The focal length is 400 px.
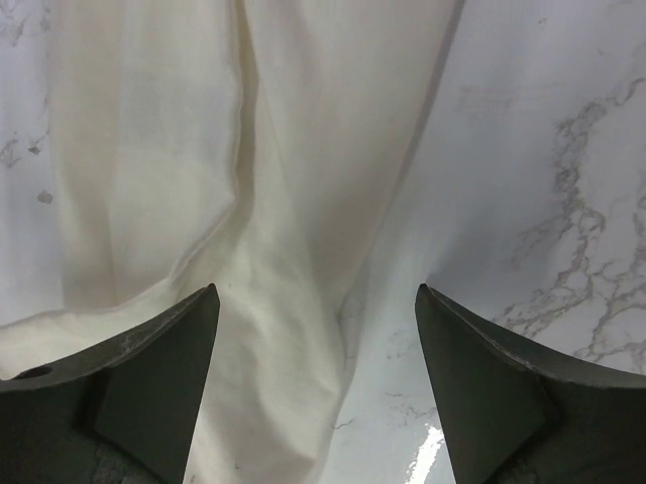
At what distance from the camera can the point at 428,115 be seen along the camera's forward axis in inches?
5.31

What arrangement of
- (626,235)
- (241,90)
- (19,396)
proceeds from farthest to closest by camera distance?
(241,90), (626,235), (19,396)

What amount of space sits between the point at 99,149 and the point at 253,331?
0.112 metres

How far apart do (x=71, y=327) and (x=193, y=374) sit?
126 millimetres

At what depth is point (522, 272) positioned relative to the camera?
0.138m

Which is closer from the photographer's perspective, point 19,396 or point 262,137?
point 19,396

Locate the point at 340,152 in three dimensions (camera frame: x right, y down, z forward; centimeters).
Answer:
(0.7, -3.4, 14.8)

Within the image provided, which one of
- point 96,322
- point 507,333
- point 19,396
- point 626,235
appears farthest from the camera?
point 96,322

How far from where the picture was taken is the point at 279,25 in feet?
0.468

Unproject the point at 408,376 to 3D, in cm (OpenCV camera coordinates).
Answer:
(3.6, 5.5, 16.3)

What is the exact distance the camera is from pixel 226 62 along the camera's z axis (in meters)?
0.152

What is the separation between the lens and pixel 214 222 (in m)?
0.169

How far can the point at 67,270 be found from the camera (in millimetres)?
203

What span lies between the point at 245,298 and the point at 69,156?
112 mm

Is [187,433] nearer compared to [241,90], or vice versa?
[187,433]

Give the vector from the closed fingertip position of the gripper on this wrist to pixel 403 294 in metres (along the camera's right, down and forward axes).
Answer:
(0.034, 0.000, 0.006)

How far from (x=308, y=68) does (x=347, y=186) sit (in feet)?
0.148

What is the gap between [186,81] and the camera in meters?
0.161

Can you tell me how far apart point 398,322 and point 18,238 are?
21.4 cm

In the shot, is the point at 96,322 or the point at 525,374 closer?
the point at 525,374

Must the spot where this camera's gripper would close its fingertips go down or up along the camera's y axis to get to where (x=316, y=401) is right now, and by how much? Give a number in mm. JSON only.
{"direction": "down", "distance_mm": 51}

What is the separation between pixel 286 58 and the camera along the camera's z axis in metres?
0.144

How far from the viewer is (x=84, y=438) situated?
0.218ft

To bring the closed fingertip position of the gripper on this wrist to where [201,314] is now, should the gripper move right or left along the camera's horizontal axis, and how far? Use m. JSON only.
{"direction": "left", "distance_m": 0.037}

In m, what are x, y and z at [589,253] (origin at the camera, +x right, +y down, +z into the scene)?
(0.089, 0.004, 0.130)

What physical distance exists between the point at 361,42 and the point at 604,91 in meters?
0.077

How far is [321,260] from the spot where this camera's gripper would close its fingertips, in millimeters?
18
